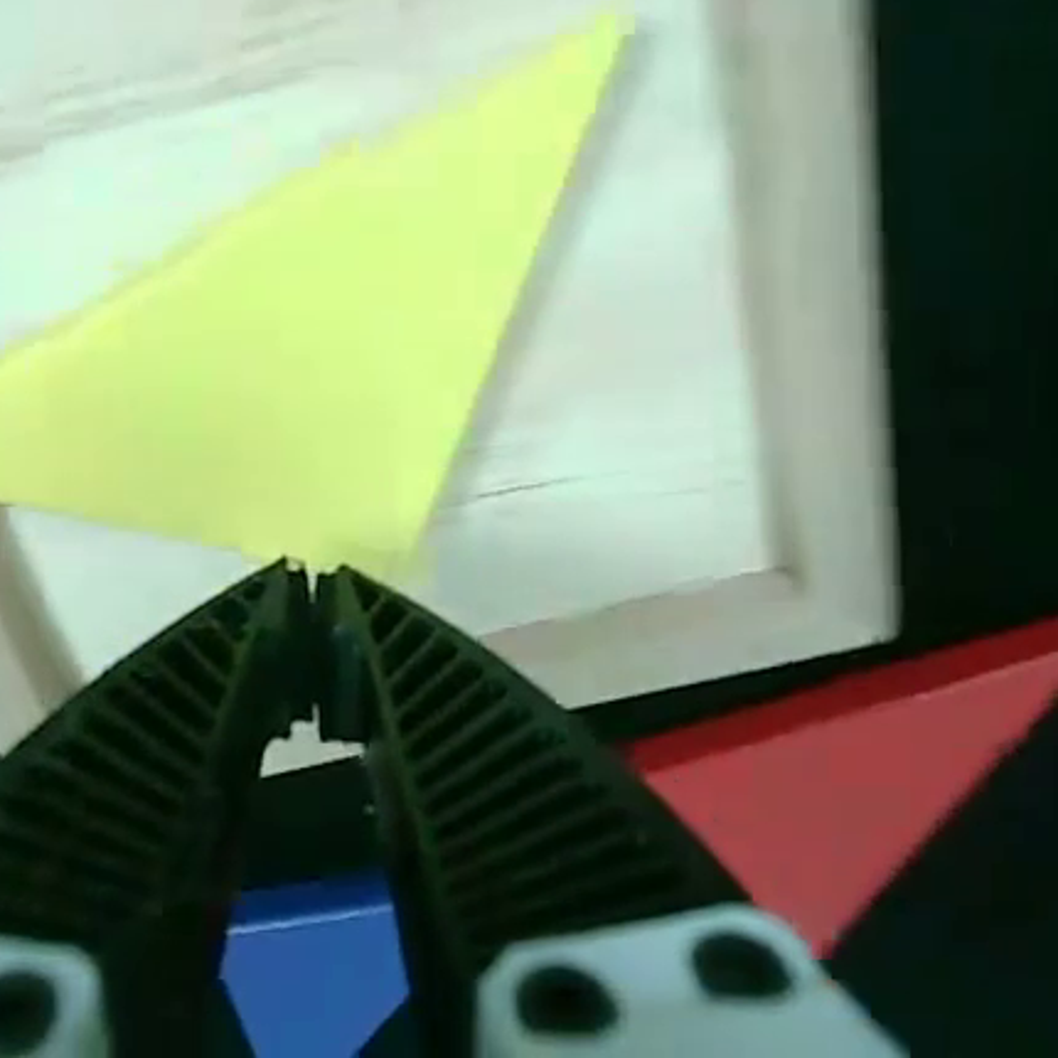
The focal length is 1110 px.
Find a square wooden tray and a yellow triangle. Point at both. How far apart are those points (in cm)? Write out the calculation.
Square wooden tray: at (818, 318), depth ≈ 13.0 cm
Yellow triangle: at (264, 348), depth ≈ 13.4 cm
Gap across the image ≈ 6.5 cm
Depth gap = 13.4 − 13.0 = 0.4 cm
Straight-line distance = √(gap across the image² + depth gap²) = √(6.5² + 0.4²) = 6.5 cm
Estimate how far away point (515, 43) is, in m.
0.121
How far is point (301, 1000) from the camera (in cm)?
18.0
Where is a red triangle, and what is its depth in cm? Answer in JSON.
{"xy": [842, 773], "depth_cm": 16.1}
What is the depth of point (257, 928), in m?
0.173
